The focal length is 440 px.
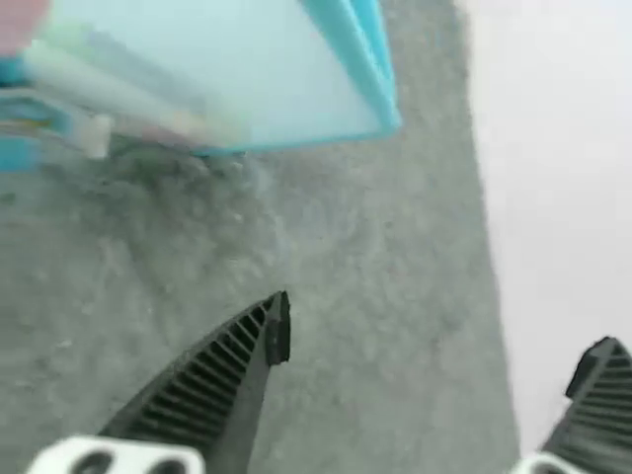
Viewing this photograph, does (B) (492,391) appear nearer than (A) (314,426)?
No

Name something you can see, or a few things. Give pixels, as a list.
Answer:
- stationery [118,93]

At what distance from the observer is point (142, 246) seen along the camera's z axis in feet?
0.80

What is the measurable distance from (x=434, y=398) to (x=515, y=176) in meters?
0.23

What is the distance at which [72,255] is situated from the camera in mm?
221

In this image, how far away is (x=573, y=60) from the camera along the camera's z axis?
37.2 centimetres

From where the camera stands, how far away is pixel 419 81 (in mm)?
399

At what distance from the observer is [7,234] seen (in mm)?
204

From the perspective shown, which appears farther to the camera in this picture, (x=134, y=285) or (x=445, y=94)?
(x=445, y=94)

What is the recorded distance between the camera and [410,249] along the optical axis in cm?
39.0

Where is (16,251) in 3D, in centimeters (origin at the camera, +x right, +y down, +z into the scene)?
(-14.4, 0.6, 20.6)

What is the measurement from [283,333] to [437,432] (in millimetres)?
345

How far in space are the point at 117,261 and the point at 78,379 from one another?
0.06 metres

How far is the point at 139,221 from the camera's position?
0.24 metres

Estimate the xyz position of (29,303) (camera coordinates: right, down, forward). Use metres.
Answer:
(-0.140, 0.031, 0.210)

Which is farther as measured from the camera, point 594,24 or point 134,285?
point 594,24

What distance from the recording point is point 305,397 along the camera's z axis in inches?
12.36

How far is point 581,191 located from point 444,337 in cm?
17.9
